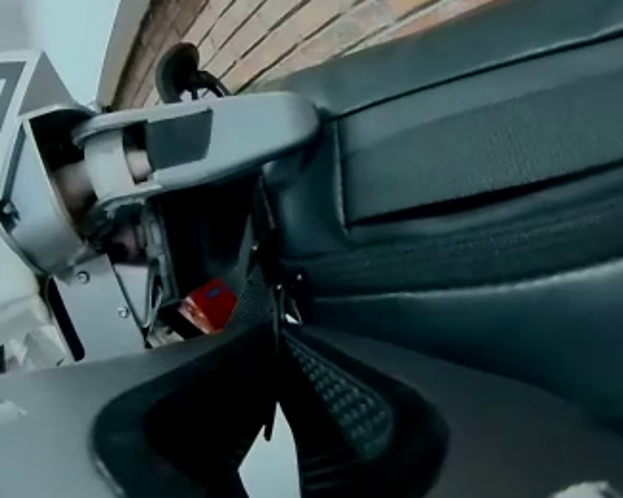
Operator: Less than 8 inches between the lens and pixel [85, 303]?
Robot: yep
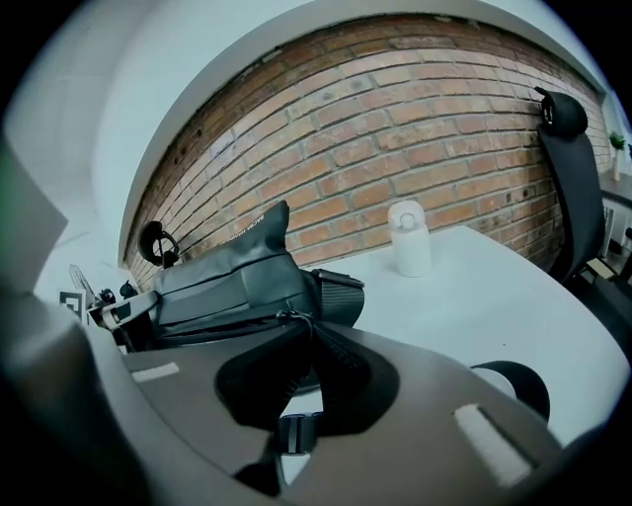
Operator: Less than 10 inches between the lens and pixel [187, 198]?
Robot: nope
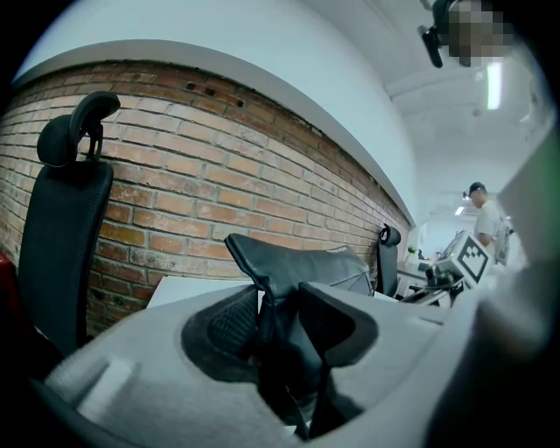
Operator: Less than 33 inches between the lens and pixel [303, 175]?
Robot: yep
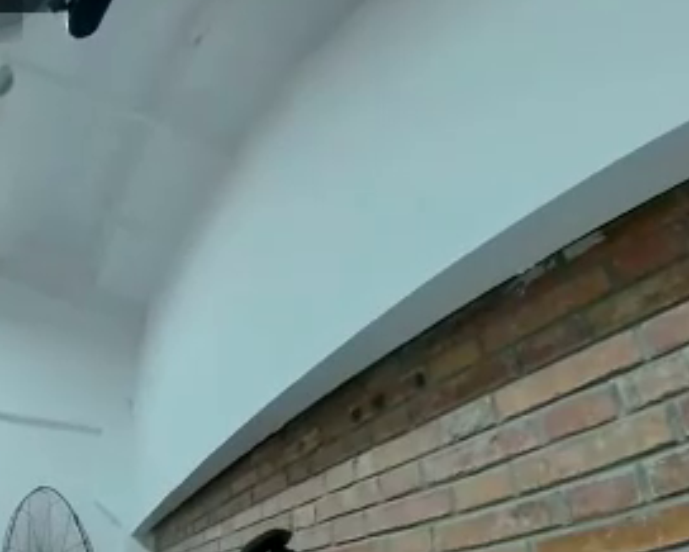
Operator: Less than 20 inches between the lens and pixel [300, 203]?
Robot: nope
